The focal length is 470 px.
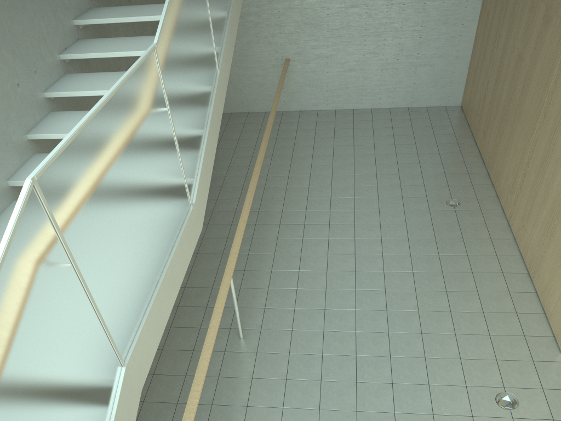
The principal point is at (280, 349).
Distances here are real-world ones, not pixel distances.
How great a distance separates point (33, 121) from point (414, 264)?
4017 millimetres

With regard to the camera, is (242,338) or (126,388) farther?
(242,338)

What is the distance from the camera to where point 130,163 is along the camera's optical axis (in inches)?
93.7

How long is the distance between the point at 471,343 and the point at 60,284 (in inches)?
150

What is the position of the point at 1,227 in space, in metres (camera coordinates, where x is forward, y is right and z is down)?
(3.48, -2.08, -0.91)

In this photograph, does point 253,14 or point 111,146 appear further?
point 253,14

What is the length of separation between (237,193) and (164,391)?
3.58 metres

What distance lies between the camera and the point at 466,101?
25.9 feet

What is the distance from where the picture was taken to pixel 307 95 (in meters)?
8.38

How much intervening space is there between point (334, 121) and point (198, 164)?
554cm

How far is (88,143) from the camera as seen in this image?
6.50ft

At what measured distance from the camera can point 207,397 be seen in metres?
4.26

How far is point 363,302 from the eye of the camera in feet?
16.3

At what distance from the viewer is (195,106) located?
3407 millimetres

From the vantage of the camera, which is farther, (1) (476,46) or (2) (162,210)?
(1) (476,46)

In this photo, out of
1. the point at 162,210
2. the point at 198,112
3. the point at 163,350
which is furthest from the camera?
the point at 163,350

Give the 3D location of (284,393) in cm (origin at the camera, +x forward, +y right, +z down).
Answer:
(424, 3, 39)

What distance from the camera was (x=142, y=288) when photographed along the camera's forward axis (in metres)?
2.57

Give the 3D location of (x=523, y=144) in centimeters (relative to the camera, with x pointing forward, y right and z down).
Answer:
(537, 280, -237)

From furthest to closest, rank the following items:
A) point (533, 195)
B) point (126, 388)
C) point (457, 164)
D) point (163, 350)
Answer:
point (457, 164)
point (533, 195)
point (163, 350)
point (126, 388)

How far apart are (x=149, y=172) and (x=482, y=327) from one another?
3.48 metres

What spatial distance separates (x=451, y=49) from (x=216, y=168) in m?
4.36

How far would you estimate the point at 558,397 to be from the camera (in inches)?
158
